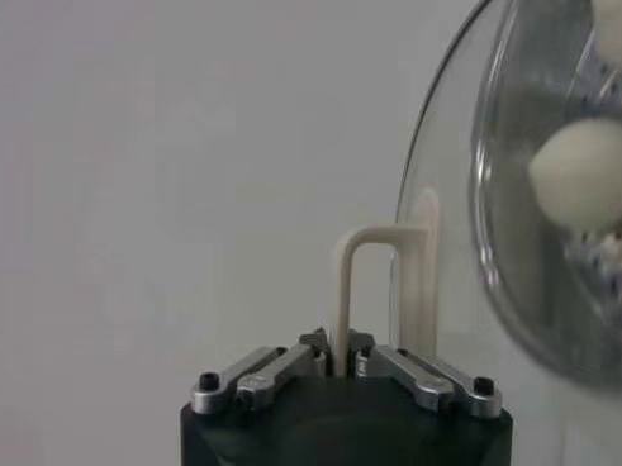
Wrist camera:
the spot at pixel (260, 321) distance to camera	20 inches.
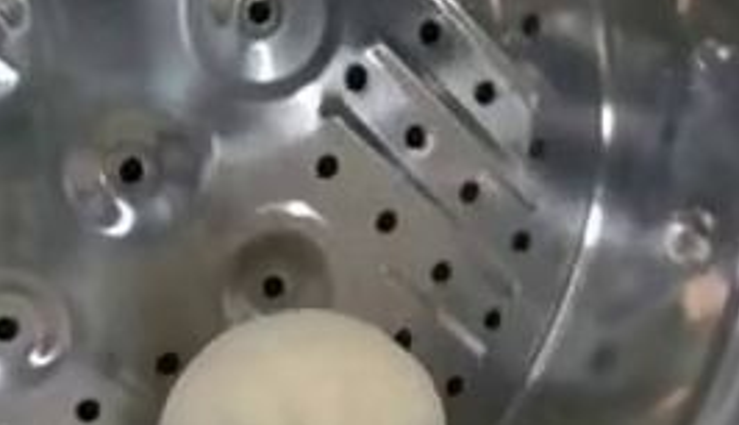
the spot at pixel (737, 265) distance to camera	9 inches.
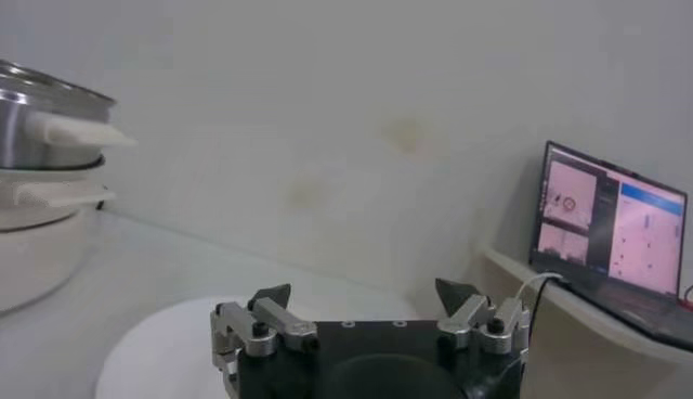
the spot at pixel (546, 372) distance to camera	22 inches.
